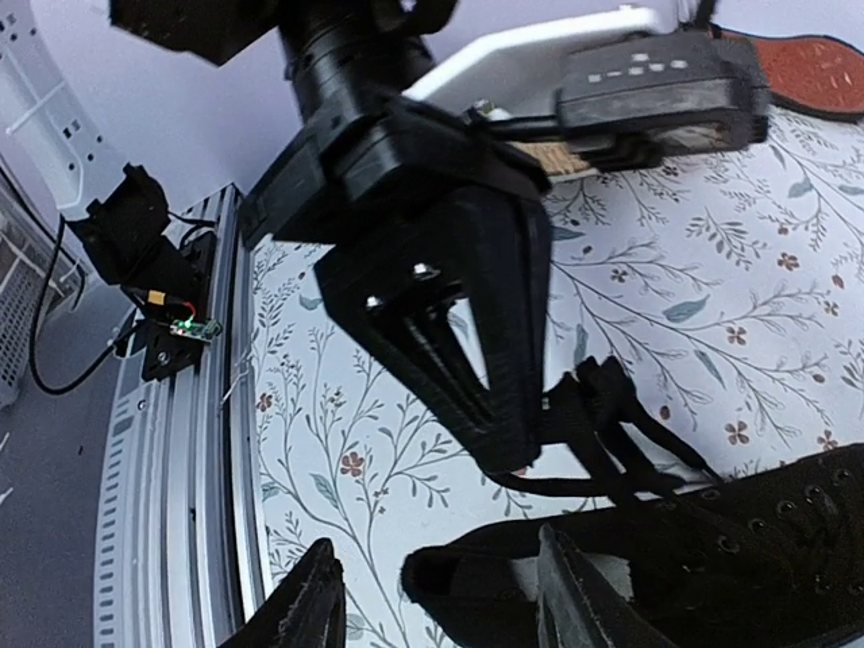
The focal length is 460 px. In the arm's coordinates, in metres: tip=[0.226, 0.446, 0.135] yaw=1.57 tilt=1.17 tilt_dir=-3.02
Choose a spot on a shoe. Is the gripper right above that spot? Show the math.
Shoe: pixel (751, 560)
Going straight down, the gripper lands at: (496, 590)
Gap right in the picture ~ 0.093 m
Gap up in the picture ~ -0.008 m, ignoring height (the point only appears above the landing spot because of the viewpoint)
Picture right, in the arm's axes = (cos(yaw), sin(yaw)) = (cos(1.57), sin(1.57)) = (0.001, 1.000)
Picture up, in the arm's axes = (-sin(yaw), cos(yaw)) = (-1.000, 0.001)
Move = gap right * picture right + gap up * picture up = 0.093 * (0.001, 1.000) + (-0.008) * (-1.000, 0.001) = (0.008, 0.093) m
Target = tip + move = (0.226, 0.446) + (0.008, 0.093) = (0.234, 0.539) m
Distance to move = sqrt(0.008**2 + 0.093**2) = 0.093 m
Lined up (within 0.02 m)? 0.093 >= 0.02, so no
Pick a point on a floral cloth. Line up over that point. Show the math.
Floral cloth: pixel (712, 270)
Going straight down, the gripper lands at: (496, 590)
Gap right in the picture ~ 0.154 m
Gap up in the picture ~ 0.172 m
Picture right, in the arm's axes = (cos(yaw), sin(yaw)) = (cos(1.57), sin(1.57)) = (0.001, 1.000)
Picture up, in the arm's axes = (-sin(yaw), cos(yaw)) = (-1.000, 0.001)
Move = gap right * picture right + gap up * picture up = 0.154 * (0.001, 1.000) + 0.172 * (-1.000, 0.001) = (-0.172, 0.154) m
Target = tip + move = (0.226, 0.446) + (-0.172, 0.154) = (0.054, 0.600) m
Distance to move = sqrt((-0.172)**2 + 0.154**2) = 0.231 m
Lined up before moving (within 0.02 m)? 0.231 >= 0.02, so no
